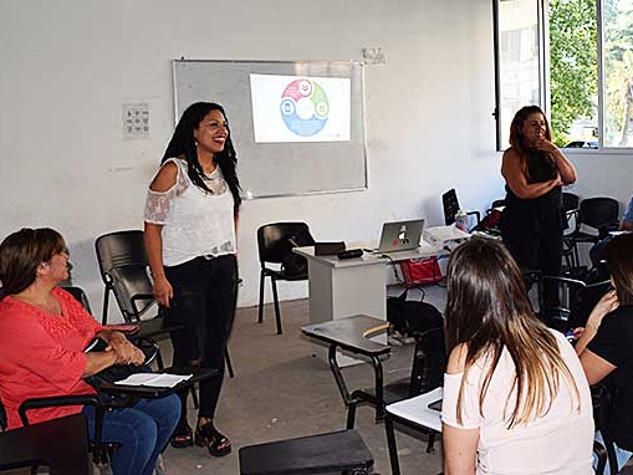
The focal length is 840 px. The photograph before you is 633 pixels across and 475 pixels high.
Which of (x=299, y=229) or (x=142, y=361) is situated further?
(x=299, y=229)

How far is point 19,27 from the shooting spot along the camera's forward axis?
6.50m

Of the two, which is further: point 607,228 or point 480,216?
point 480,216

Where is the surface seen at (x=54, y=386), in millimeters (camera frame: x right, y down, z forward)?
(-915, 519, 2987)

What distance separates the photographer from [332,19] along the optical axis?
7736 mm

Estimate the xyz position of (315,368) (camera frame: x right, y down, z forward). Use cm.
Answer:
(-1, 84, 543)

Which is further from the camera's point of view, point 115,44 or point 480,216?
point 480,216

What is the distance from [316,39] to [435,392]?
5.51 metres

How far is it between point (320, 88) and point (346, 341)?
4.60 m

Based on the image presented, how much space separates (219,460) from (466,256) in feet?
7.45

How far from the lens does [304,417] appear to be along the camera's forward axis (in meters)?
4.53

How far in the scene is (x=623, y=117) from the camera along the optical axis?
25.3ft

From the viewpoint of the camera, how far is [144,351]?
3.47 meters

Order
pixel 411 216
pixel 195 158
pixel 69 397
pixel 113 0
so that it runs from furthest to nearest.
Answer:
pixel 411 216, pixel 113 0, pixel 195 158, pixel 69 397

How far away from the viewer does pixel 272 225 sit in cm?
686

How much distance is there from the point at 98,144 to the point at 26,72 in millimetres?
760

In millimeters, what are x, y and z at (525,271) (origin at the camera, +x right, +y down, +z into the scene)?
(1300, 213, 5191)

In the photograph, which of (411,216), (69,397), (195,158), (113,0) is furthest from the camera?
(411,216)

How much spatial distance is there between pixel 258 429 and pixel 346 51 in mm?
4417

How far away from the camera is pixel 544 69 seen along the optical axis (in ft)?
28.0

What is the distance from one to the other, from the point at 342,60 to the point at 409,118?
36.4 inches

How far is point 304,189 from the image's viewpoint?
7.70 metres

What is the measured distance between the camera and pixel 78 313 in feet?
11.0
